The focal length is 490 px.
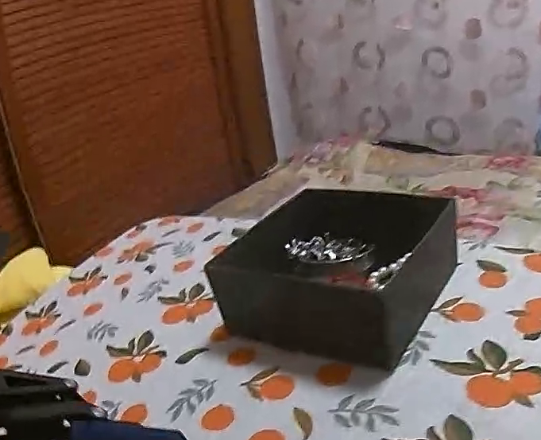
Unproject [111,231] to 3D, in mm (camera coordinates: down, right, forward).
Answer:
(9, -392, 1166)

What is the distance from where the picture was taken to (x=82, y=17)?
3.390ft

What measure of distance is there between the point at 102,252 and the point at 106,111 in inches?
26.91

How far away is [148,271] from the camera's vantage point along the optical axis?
0.471m

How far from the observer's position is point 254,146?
1.597m

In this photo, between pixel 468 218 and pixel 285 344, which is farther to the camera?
pixel 468 218

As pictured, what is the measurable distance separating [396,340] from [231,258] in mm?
129

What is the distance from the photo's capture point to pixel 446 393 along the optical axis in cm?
23.6

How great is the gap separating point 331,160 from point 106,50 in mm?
754

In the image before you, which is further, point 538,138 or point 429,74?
point 429,74

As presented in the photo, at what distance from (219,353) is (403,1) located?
2.055 meters

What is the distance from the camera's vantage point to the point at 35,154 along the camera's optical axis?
0.976 m

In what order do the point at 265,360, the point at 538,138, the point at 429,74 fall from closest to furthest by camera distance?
the point at 265,360 → the point at 538,138 → the point at 429,74

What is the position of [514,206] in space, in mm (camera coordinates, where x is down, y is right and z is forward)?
(-52, 574, 1075)

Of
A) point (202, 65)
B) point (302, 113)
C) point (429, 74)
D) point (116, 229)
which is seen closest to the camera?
point (116, 229)

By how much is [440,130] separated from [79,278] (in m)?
1.927

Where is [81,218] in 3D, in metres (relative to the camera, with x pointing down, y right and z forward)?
(-0.026, -0.443, 1.090)

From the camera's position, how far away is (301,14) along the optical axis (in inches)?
89.11

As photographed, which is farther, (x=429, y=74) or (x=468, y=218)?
(x=429, y=74)

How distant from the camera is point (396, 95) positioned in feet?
7.126

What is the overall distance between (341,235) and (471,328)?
0.464 feet

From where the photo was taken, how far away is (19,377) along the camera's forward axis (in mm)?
223

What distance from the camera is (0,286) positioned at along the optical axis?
72.1 cm
